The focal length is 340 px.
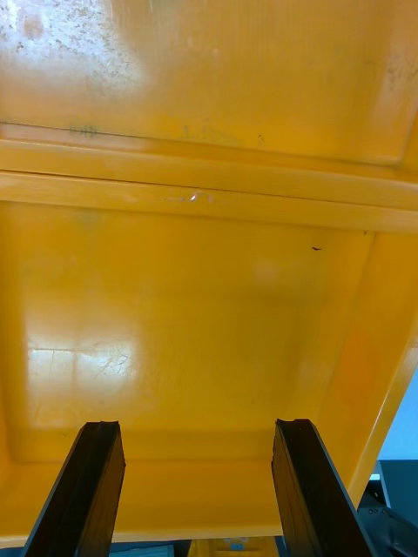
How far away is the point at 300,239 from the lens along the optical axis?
0.883 feet

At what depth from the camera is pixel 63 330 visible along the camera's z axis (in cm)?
28.0

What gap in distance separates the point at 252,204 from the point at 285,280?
0.369 ft

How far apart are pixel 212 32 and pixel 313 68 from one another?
0.070 metres

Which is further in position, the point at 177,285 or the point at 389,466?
the point at 389,466

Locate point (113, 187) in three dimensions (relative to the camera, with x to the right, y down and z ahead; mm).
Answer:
(-45, -43, 177)

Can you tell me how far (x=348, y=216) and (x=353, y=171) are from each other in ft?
0.181

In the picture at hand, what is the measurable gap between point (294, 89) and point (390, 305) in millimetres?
170

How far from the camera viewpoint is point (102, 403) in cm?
31.4

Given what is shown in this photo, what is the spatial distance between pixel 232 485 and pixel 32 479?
0.193 m

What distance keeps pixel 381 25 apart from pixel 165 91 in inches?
5.69

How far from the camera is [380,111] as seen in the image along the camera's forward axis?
237 millimetres

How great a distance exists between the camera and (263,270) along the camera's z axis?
10.87 inches

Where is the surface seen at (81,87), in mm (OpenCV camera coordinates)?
(-75, -115, 214)

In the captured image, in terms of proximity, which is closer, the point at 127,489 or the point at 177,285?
the point at 177,285

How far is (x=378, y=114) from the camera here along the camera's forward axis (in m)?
0.237

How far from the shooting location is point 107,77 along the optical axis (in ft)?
0.700

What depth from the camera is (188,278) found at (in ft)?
0.894

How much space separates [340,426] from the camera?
312 mm

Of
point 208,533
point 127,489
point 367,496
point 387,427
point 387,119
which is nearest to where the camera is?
point 387,119

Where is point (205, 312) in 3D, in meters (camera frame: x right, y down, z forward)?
(0.004, 0.036, 0.286)

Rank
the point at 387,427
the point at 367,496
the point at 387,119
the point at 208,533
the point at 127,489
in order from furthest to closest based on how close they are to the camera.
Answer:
the point at 367,496
the point at 127,489
the point at 208,533
the point at 387,427
the point at 387,119

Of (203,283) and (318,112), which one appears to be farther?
(203,283)
